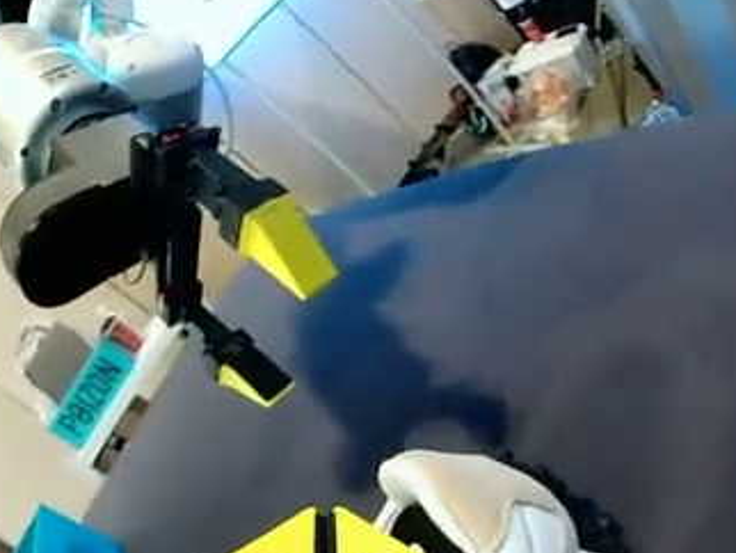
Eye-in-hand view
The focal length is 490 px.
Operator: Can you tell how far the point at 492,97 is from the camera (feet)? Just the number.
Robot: 7.7
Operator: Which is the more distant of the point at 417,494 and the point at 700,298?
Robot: point at 700,298
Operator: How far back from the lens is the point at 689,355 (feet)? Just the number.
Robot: 0.7
